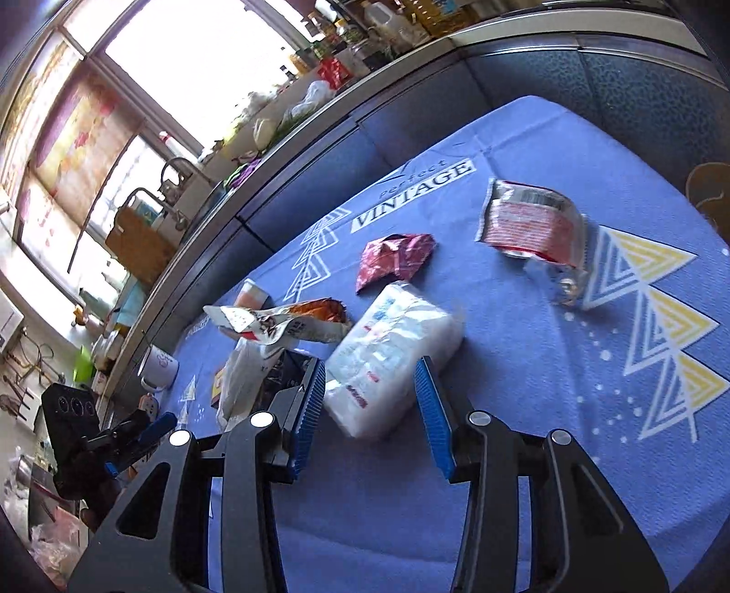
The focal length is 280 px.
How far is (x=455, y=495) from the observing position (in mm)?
121

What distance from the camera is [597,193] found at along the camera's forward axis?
5.89 inches

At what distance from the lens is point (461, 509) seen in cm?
11.4

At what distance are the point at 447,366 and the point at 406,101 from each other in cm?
68.1

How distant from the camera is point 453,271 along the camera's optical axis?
20.8 cm

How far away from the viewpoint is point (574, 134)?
186 millimetres

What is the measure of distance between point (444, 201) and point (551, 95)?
1.611 feet

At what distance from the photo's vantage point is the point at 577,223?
0.454 ft

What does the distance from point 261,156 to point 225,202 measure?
1.336ft

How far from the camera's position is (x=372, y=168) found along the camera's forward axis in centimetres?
66.5

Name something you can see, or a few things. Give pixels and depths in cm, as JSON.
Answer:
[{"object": "white mug", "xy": [158, 370], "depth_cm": 50.4}, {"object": "dark red wrapper", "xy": [395, 260], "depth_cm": 22.9}, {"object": "white tissue pack", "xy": [393, 347], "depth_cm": 16.3}]

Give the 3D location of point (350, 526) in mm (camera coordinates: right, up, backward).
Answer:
(-11, -150, -142)

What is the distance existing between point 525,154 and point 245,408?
34.1cm

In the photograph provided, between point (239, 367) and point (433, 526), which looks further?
point (239, 367)

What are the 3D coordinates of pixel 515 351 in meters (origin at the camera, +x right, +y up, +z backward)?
(0.086, -0.030, -0.146)

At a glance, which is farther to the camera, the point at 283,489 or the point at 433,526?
the point at 283,489

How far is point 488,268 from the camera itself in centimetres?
18.8

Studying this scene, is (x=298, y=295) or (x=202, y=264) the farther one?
(x=202, y=264)
